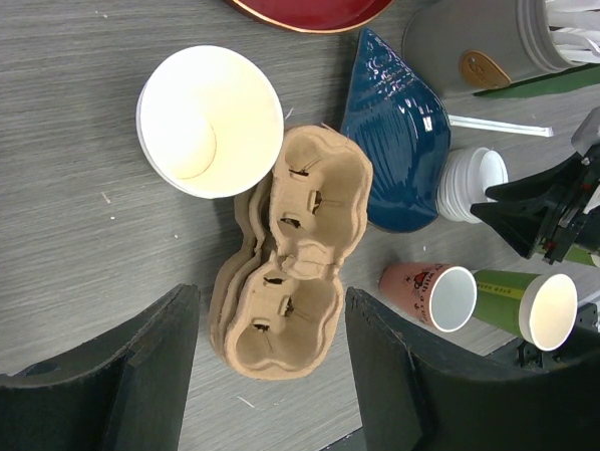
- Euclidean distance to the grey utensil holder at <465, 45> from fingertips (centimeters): 35.9
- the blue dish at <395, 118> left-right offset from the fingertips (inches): right by 5.1
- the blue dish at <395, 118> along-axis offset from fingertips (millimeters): 291
